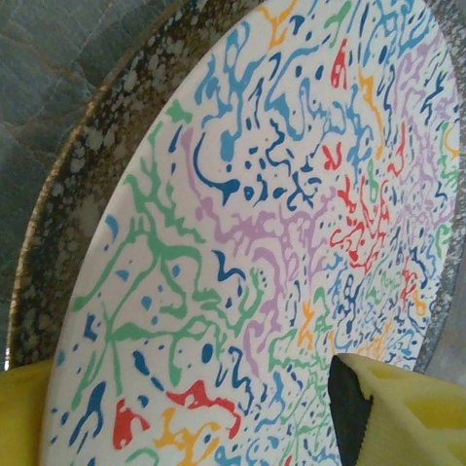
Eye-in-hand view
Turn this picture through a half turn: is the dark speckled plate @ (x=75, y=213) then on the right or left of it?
Right
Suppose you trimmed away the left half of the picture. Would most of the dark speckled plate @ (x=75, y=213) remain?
No
